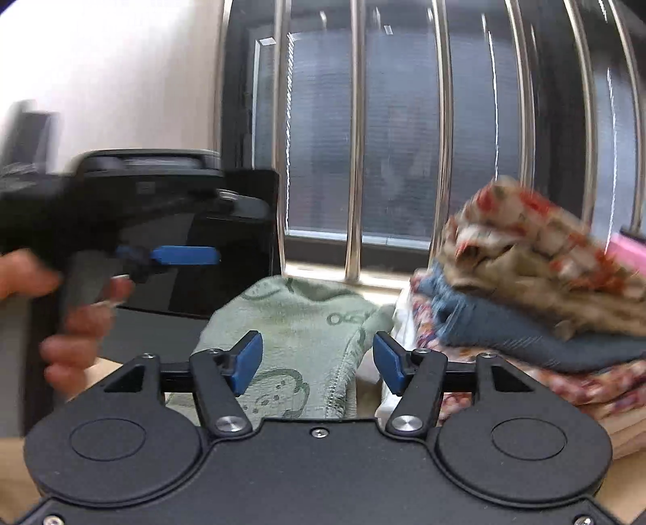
[request] I'm trying to figure out if the pale green printed cloth seen at x=299, y=319 or point x=438, y=44 is closer to the camera. Which?
[reply] the pale green printed cloth seen at x=299, y=319
[request] How far back from the lens is point x=484, y=270?
[reply] 16.0 centimetres
[request] Estimate the camera's range to point x=418, y=389.
[reply] 6.9 centimetres
[request] From where this photo was taken, how far away is point x=254, y=72?
[reply] 53.7 centimetres
[request] Nearer to camera: point x=160, y=412, or point x=68, y=293?
[reply] point x=160, y=412
[request] Estimate the camera's range to point x=173, y=428.
[reply] 5.0 centimetres
[request] Tell me the distance between point x=254, y=72 and the pale green printed cloth seen at x=299, y=319.
[reply] 55.1 centimetres
